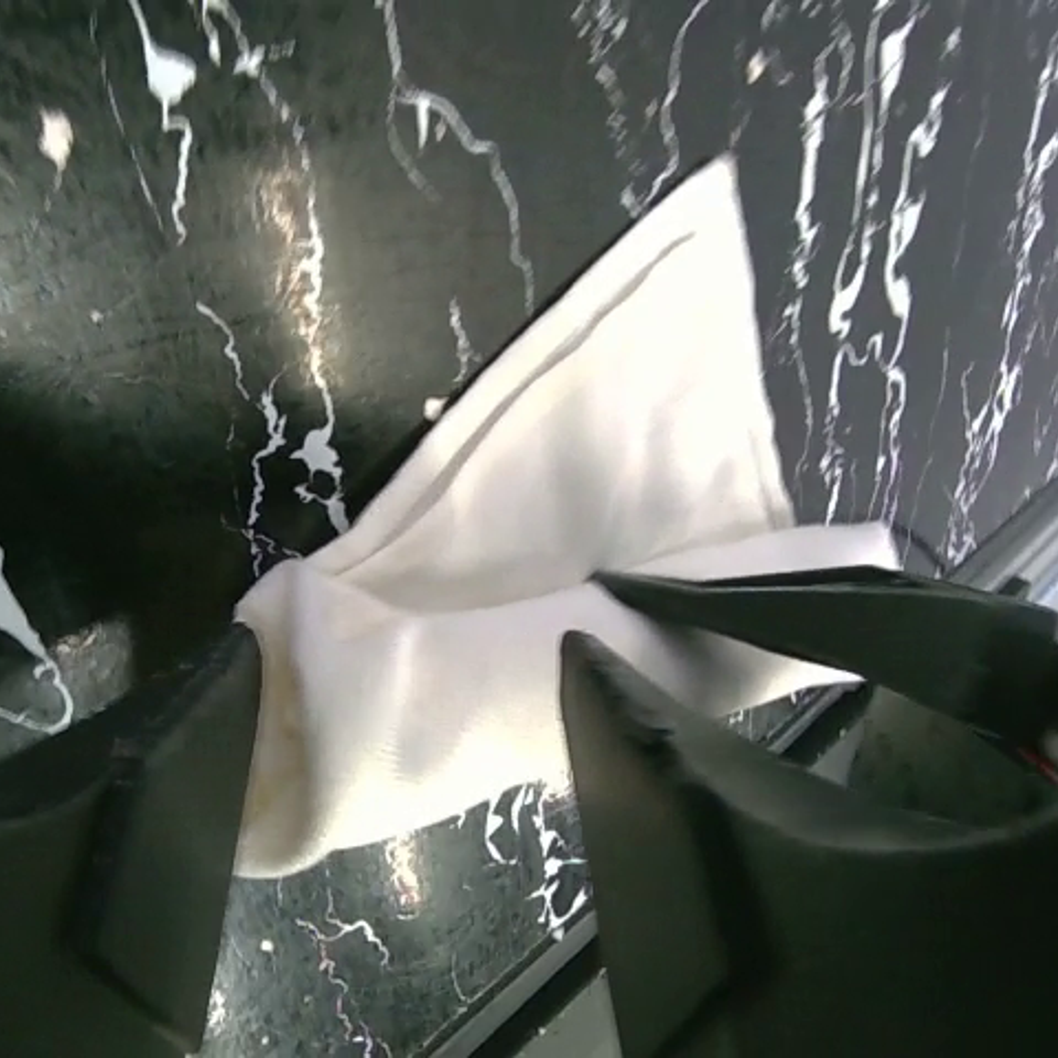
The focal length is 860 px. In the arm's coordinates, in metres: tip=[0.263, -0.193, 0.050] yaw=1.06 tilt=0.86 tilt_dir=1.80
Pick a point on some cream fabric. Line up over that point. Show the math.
Cream fabric: pixel (611, 446)
Spot straight below the gripper: (335, 605)
Gap right in the image ≈ 0.096 m
Gap up in the image ≈ 0.016 m
Image right, in the arm's axes = (cos(yaw), sin(yaw)) = (cos(1.06), sin(1.06)) = (0.489, 0.872)
Image up, in the arm's axes = (-sin(yaw), cos(yaw)) = (-0.872, 0.489)
Move = gap right · image right + gap up · image up = 0.096 · (0.489, 0.872) + 0.016 · (-0.872, 0.489) = (0.033, 0.092) m
Goal = tip + move = (0.263, -0.193) + (0.033, 0.092) = (0.296, -0.101) m
Length of the move = √(0.033² + 0.092²) = 0.098 m
Lined up already (within 0.02 m)? 0.098 ≥ 0.02, so no
